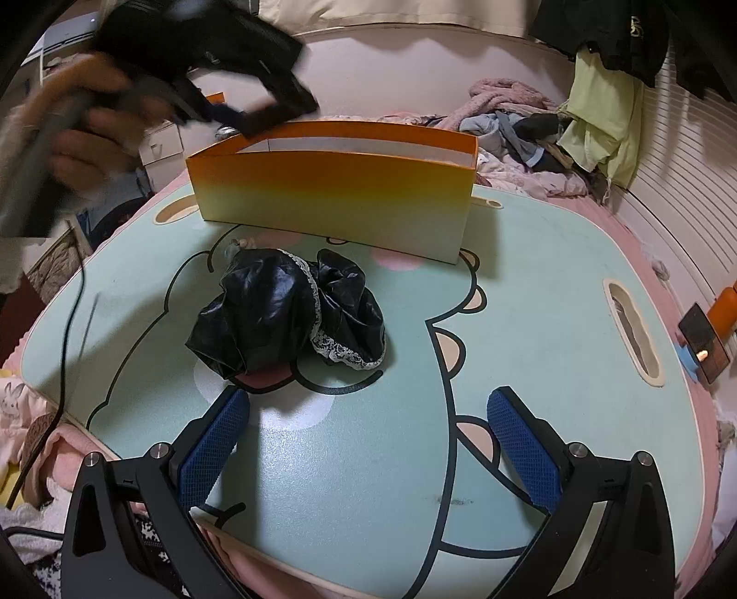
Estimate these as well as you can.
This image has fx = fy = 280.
Q1. point (517, 457) further from lens than point (499, 271)
1: No 2: Yes
A1. 1

Q2. Can you tell how far point (338, 90) is from the camera?
1: 43 in 2: 22 in
A2. 1

Q3. What's the depth of point (440, 475) in this frame?
1: 4 in 2: 17 in 3: 8 in 4: 37 in
A3. 1

Q4. Find the distance between point (231, 446) and the camera.
1: 5 in 2: 2 in 3: 7 in 4: 3 in
A4. 4

Q5. What distance is there between point (565, 503) and point (338, 90)?
1: 61 in 2: 39 in 3: 144 in 4: 93 in
A5. 1

Q6. What depth does the camera see point (292, 293) at?
1: 4 in 2: 9 in
A6. 1

Q7. Estimate the real-world distance between point (231, 446) and point (499, 271).
1: 7 in 2: 4 in
A7. 1

